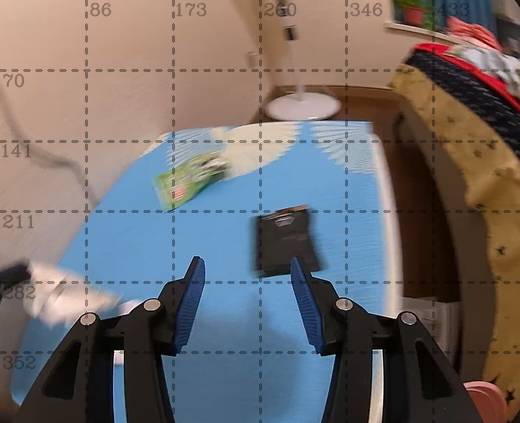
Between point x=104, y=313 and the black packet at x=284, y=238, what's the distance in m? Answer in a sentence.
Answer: The direct distance between point x=104, y=313 and the black packet at x=284, y=238 works out to 0.218 meters.
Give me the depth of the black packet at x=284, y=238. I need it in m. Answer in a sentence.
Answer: The range from the camera to the black packet at x=284, y=238 is 0.245 meters.
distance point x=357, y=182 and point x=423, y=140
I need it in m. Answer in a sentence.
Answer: From point x=357, y=182 to point x=423, y=140 it is 0.550 meters.
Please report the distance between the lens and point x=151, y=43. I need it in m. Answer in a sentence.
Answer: The distance from the camera to point x=151, y=43 is 0.398 meters.
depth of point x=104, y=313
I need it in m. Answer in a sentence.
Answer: As far as I can tell, point x=104, y=313 is 0.181 meters from the camera.
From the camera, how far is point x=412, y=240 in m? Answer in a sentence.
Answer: Point x=412, y=240 lies at roughly 0.560 meters from the camera.
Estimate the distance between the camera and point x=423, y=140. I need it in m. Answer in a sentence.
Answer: The camera sees point x=423, y=140 at a depth of 0.577 meters.
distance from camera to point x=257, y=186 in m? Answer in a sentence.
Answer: From the viewpoint of this photo, point x=257, y=186 is 0.312 meters away.
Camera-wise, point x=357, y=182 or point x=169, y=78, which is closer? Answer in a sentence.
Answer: Between point x=357, y=182 and point x=169, y=78, the one closer to the camera is point x=357, y=182.
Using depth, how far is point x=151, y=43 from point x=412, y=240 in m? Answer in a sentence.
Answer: Point x=151, y=43 and point x=412, y=240 are 0.891 meters apart.
